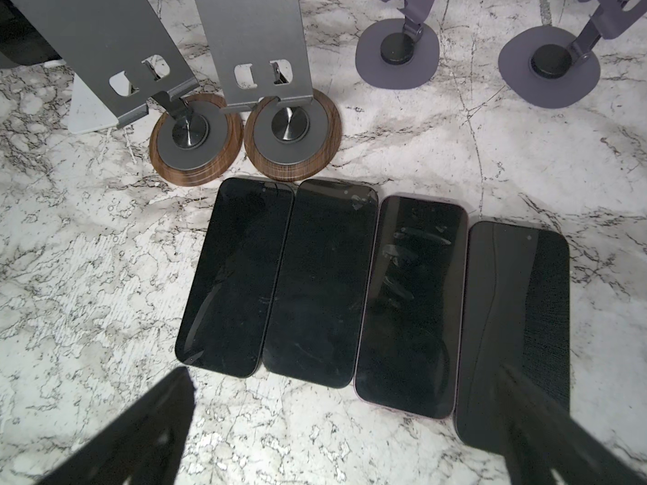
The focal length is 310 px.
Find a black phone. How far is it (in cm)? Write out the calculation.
Pixel: (315, 321)
Opposite edges: (278, 274), (366, 289)
Size in the image = √((366 − 278)² + (289 − 274)²) = 89 px
True size ≈ 7.0 cm
Depth = focal length × true size / size in the image = 310 × 7.0 / 89 = 24.4 cm
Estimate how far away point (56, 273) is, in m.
0.278
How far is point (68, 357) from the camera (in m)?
0.254
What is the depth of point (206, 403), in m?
0.233
